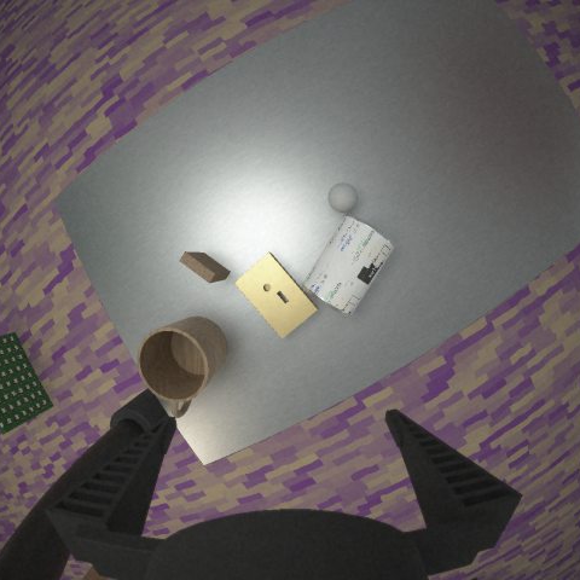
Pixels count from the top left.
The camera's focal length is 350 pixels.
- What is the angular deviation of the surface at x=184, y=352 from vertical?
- ~90°
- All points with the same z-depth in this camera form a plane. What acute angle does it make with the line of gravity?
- ~83°
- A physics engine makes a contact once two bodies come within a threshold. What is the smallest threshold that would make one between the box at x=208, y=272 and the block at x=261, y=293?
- ~0.6in
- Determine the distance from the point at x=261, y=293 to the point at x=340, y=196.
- ~6.4in
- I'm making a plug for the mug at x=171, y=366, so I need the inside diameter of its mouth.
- ~3.5in
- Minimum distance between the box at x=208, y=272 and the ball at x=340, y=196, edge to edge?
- ~6.5in
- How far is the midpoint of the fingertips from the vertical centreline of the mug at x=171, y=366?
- ~6.7in
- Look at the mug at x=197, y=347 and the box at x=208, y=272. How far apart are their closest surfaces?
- ~2.4in
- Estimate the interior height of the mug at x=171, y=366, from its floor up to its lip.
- ~3.8in
